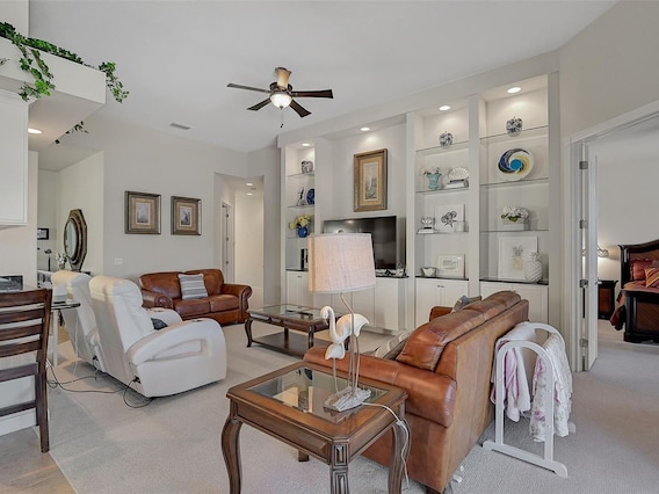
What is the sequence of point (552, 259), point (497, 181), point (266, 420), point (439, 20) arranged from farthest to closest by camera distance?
1. point (497, 181)
2. point (552, 259)
3. point (439, 20)
4. point (266, 420)

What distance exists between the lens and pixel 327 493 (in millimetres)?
1774

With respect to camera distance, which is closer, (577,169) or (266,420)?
(266,420)

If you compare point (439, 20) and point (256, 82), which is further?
point (256, 82)

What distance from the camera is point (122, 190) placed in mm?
5552

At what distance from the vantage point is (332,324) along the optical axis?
1546mm

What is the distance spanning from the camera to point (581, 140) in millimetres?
3292

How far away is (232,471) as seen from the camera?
5.30 ft

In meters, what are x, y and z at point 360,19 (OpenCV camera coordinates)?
(0.26, -1.94, 3.00)

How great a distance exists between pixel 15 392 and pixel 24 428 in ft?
0.93

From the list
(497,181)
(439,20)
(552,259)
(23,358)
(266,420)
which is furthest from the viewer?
(497,181)

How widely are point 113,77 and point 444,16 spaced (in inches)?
109

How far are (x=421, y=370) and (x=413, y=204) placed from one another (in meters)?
3.27

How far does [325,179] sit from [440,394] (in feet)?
15.1

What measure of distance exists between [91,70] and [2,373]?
213cm

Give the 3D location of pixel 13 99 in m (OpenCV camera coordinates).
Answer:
(-2.20, -1.03, 2.51)

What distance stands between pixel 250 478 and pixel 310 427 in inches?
36.8

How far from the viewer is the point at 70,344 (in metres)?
4.53

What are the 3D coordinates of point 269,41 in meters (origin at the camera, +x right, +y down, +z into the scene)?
(-0.55, -1.91, 3.29)

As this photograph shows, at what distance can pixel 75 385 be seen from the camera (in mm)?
3193

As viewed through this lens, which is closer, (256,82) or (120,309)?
(120,309)

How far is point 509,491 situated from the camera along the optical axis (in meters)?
1.77

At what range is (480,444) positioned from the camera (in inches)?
86.1
